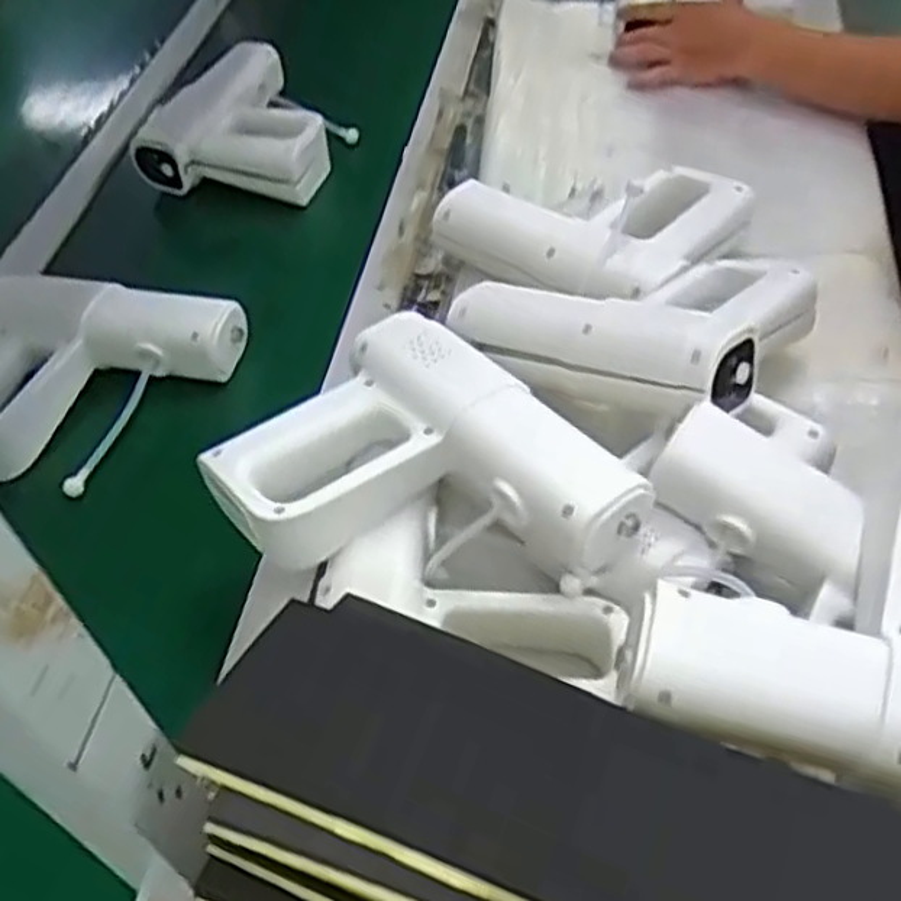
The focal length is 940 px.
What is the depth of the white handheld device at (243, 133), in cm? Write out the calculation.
Opposite edges: (279, 53), (149, 184)
Real size ≈ 19.7 cm
Size in the image = √((279 - 149)² + (184 - 53)²) = 185 px
Depth = focal length × real size / size in the image = 940 × 19.7 / 185 = 100.1 cm
